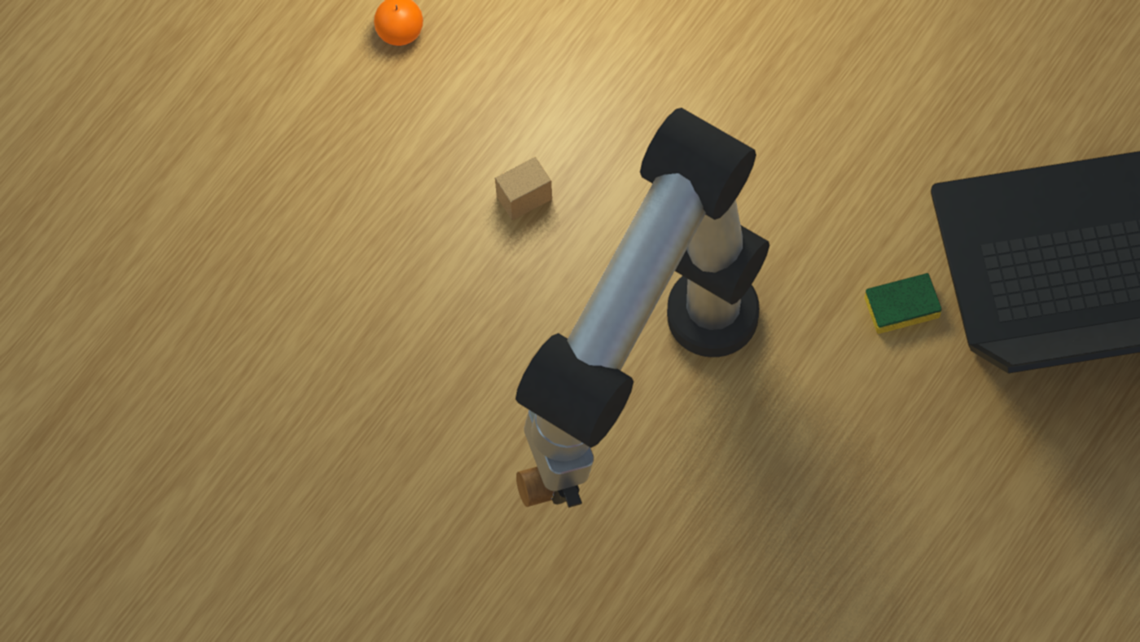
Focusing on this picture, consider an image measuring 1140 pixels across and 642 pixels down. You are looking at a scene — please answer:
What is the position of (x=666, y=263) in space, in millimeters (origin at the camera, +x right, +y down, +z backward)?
(106, -63, -3111)

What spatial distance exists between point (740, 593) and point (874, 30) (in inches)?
32.34

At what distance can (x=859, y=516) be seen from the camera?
352.2cm

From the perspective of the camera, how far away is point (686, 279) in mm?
3623

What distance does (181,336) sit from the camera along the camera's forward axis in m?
3.641

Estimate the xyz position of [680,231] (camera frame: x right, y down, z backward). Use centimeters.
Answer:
(12.1, -9.8, -311.4)

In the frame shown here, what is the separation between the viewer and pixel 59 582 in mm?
3505

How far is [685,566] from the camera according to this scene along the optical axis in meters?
3.498

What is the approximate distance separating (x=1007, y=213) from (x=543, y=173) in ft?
1.987

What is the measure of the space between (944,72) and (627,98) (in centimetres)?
42.6

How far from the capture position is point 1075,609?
3.466 metres

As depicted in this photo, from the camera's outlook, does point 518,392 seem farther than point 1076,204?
No

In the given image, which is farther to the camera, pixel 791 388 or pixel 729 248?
pixel 791 388

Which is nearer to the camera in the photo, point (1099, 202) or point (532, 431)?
point (532, 431)

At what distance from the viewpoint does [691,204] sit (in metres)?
3.116

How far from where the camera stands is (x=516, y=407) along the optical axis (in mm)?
3591

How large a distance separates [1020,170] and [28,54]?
1.335 metres
